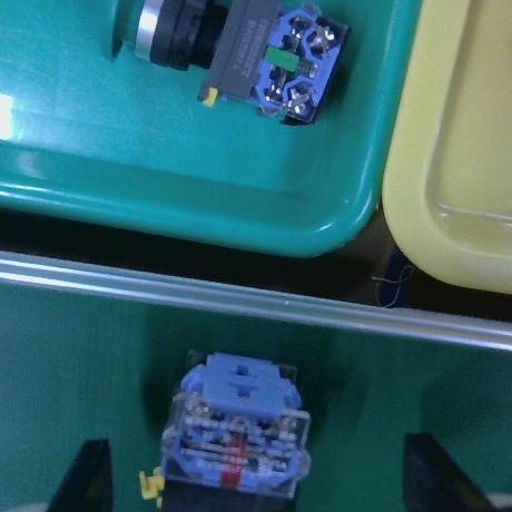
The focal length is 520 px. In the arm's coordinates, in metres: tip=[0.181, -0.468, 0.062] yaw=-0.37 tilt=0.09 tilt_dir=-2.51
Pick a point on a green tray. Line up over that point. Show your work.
Green tray: at (7, 102)
Spot straight below the gripper: (254, 451)
Gap right in the image ≈ -0.094 m
Gap up in the image ≈ 0.114 m
Image right, in the arm's axes = (cos(yaw), sin(yaw)) = (cos(-0.37), sin(-0.37)) = (0.932, -0.362)
Image up, in the arm's axes = (-sin(yaw), cos(yaw)) = (0.362, 0.932)
Move = gap right × image right + gap up × image up = -0.094 × (0.932, -0.362) + 0.114 × (0.362, 0.932) = (-0.046, 0.140) m
Goal = tip + move = (0.181, -0.468) + (-0.046, 0.140) = (0.135, -0.328) m
Length of the move = √((-0.046)² + 0.140²) = 0.147 m
Already lined up (within 0.02 m)? 0.147 ≥ 0.02, so no
